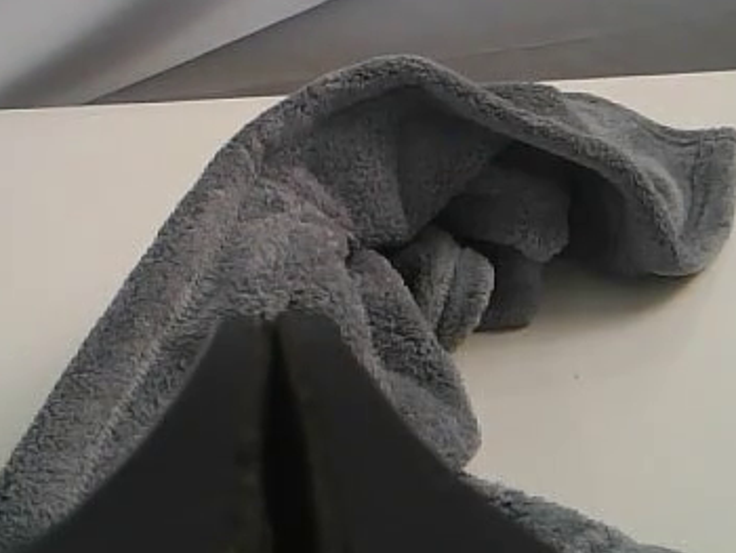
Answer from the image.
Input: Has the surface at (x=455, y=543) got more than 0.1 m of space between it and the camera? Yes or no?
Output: No.
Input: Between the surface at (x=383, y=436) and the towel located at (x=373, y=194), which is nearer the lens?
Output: The surface at (x=383, y=436).
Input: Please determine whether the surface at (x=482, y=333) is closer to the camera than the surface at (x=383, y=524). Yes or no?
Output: No.
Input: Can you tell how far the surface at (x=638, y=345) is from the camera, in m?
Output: 0.450 m.
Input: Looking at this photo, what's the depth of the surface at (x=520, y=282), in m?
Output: 0.459 m.
